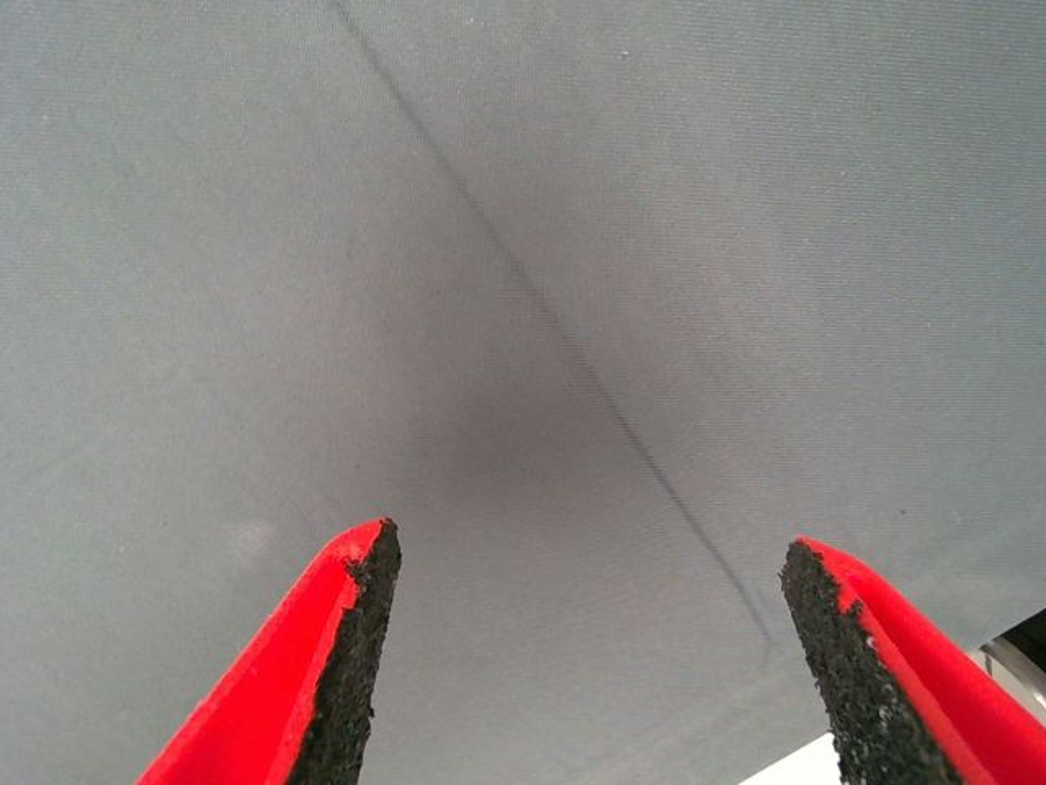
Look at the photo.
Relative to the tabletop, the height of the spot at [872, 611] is 13.6cm.
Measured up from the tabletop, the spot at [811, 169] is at 0.0cm.
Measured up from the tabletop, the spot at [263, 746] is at 14.5cm.
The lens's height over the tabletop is 19.5cm.
